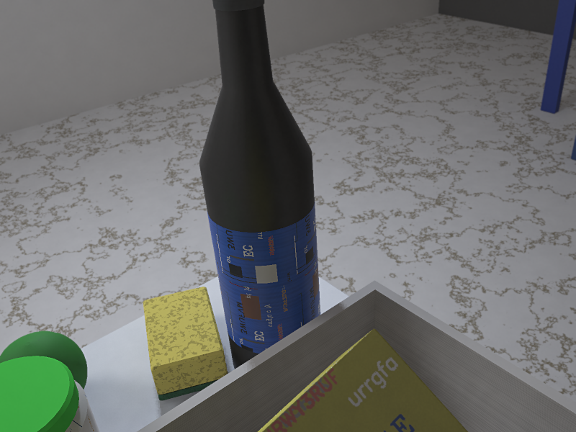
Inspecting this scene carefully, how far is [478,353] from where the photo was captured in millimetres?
370

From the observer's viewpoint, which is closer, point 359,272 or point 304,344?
point 304,344

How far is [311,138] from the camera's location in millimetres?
2535

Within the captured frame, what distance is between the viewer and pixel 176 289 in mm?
1696

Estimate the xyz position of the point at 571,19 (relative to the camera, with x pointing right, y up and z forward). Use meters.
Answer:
(1.166, 0.807, 2.356)

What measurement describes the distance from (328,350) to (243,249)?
0.345ft

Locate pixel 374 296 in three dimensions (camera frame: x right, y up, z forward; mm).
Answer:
(66, -61, 434)

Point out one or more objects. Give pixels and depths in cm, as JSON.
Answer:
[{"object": "bottle", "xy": [258, 192], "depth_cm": 35.6}]

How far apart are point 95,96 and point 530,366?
2.507m

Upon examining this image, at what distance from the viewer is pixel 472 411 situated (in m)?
0.397

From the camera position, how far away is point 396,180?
2161 millimetres

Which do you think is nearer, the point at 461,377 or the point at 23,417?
the point at 23,417

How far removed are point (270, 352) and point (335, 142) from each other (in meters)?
2.153

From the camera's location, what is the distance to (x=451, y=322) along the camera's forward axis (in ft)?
4.916

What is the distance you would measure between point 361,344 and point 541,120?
258.1 centimetres

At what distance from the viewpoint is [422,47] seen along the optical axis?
358.0 cm

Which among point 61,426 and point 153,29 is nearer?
point 61,426

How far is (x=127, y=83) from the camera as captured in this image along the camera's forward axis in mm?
3095
